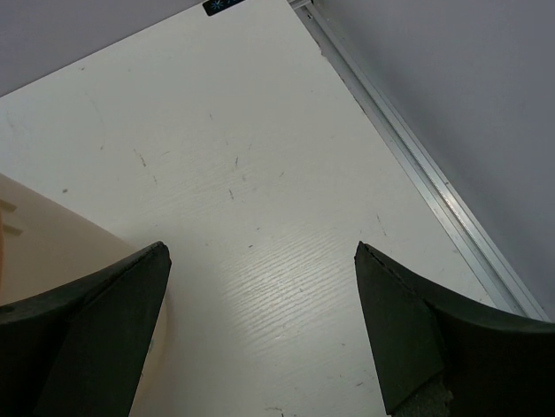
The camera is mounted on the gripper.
Would you say the spot at 101,337 is behind the spot at 162,103, depth-wise, from the camera's view?
=> No.
Need the closer of the spot at 106,105 and the spot at 407,162 to the camera.
=> The spot at 407,162.
Are the camera and the spot at 19,289 separated by more than 7 cm?
=> Yes.
What's the distance to the spot at 222,326 from the camera position? (Unit: centimetres)
=> 35.4 cm.
Depth reading at the spot at 520,178? (Unit: centimetres)
=> 31.0 cm.
How far are the spot at 19,289 and the spot at 222,326 from each other? (Unit: centimetres)
=> 21.1 cm.
